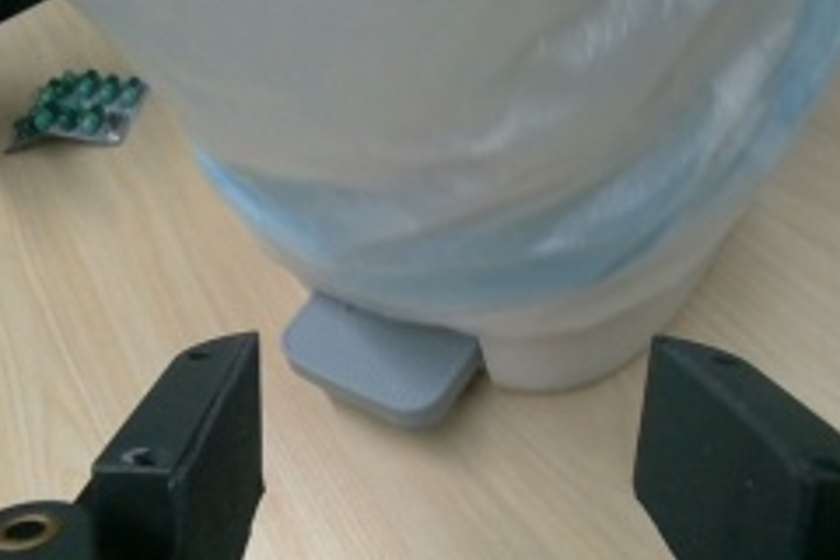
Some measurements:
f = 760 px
**Question:** Using the pedal as the baseline, is the blister pack closer to the camera or farther from it?
**Answer:** farther

**Question:** Right or left: which way would the blister pack need to move to be horizontally centred in the frame?
**Answer:** right

**Question:** relative to the blister pack, is the pedal down or up in the photo
**Answer:** down

**Question:** Is the blister pack thinner than 0.081 m across?
**Answer:** yes

**Question:** The blister pack is the destination. Which way should the pedal be pushed: left or right?
**Answer:** left

